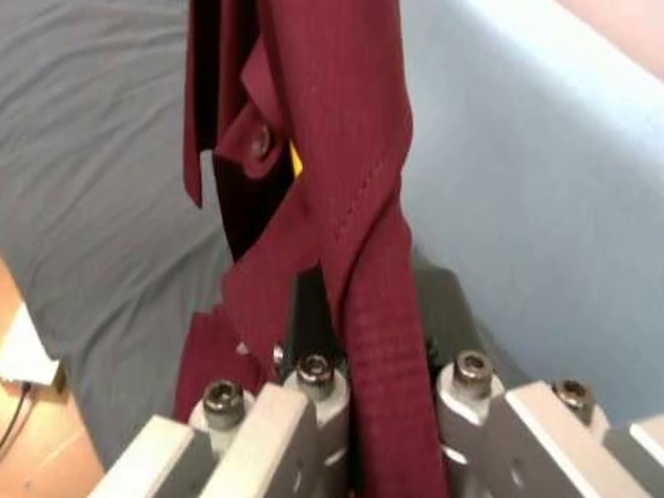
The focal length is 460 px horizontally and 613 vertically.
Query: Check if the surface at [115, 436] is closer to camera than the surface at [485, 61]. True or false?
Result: true
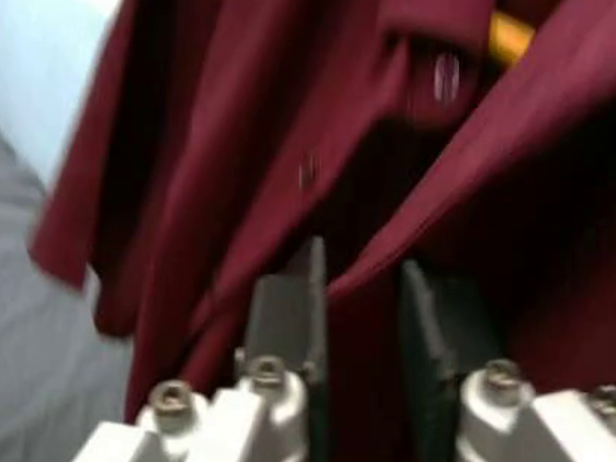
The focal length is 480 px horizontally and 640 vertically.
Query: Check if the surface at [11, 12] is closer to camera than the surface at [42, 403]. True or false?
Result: false
